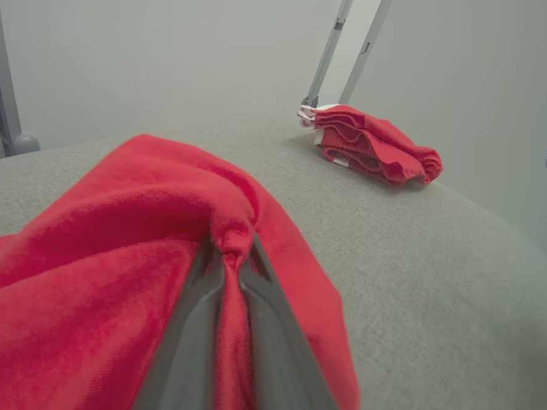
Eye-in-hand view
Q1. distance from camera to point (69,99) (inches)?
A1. Around 20.2 in.

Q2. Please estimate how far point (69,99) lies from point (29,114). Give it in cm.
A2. Around 7.4 cm, point to point.

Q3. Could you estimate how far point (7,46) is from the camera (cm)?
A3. It's about 39.8 cm away.

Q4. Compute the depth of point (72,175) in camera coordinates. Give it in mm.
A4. Close to 235 mm.

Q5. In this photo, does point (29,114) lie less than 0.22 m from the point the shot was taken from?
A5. No

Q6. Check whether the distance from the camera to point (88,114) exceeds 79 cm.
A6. No

